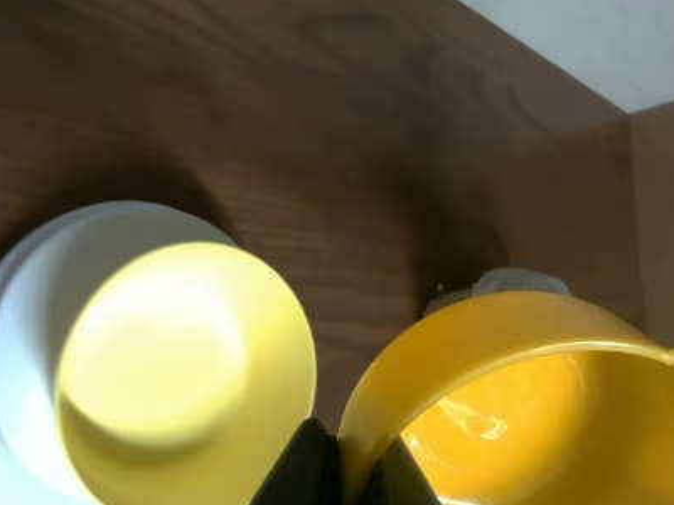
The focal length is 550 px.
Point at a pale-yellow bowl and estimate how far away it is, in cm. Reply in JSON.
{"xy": [186, 388], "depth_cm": 27.0}
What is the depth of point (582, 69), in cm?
73.6
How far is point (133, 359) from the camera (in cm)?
25.1
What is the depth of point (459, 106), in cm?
54.4
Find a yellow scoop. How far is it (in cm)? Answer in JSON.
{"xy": [568, 426], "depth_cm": 12.1}
